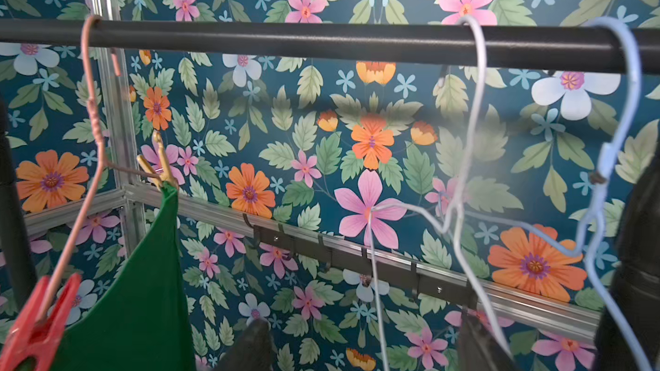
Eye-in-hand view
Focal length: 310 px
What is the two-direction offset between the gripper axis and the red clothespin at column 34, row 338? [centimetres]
left: 16.2 centimetres; down: 5.9 centimetres
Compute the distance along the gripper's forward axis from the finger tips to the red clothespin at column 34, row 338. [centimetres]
approx. 3.9 centimetres
